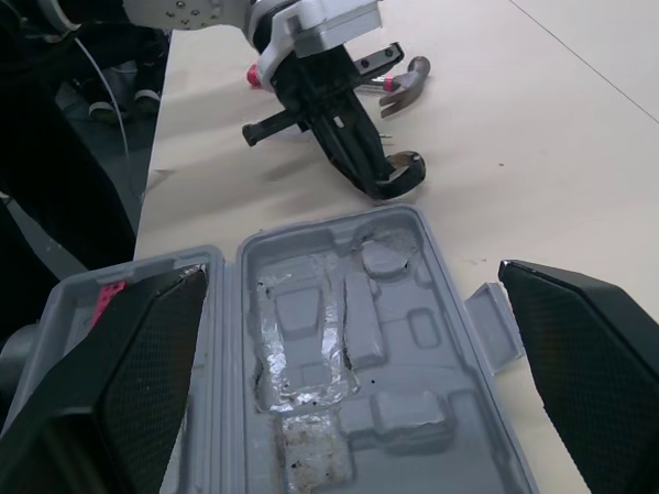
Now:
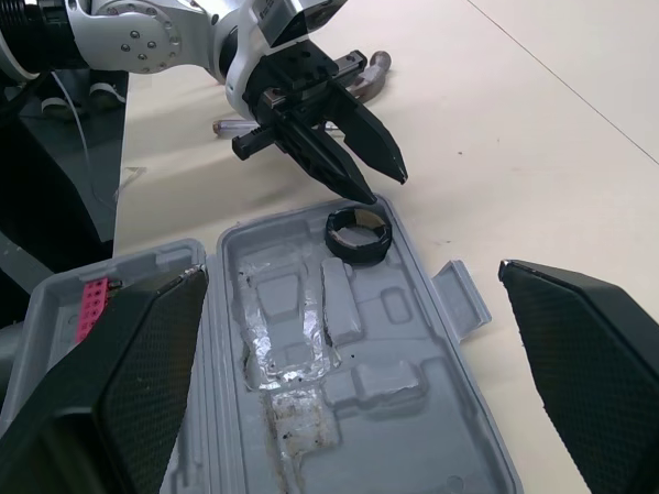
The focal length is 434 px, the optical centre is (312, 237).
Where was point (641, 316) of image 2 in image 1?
on the gripper
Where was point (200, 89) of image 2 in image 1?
[233, 93]
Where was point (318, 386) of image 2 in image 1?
[333, 413]
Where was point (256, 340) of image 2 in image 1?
[271, 357]
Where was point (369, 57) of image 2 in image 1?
[407, 59]
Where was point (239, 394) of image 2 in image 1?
[247, 415]
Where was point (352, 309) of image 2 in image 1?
[375, 330]
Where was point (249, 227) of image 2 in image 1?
[271, 235]
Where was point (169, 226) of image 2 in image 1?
[192, 230]
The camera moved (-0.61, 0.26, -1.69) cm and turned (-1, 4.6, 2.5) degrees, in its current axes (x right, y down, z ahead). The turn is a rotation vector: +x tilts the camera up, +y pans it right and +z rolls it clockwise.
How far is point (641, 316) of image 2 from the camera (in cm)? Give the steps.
Same point in image 1: it moves with the camera, so can't triangulate
Depth: about 6.7 cm
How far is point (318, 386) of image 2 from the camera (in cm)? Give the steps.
Same point in image 1: (333, 413)
Lens distortion: small
Without the rotation = (333, 413) rotated by (1, -4.6, -2.5) degrees = (306, 404)
Disparity in y = 404 - 386 = 18 px
Pixels from centre = 404 - 237 = 167 px
Depth = (focal length * move down - pixels from centre * move ahead) / disparity = (434 * 0.26 - 167 * (-1.69)) / 18 = (112.84 - (-282.23)) / 18 = 395.07 / 18 = 21.9 cm
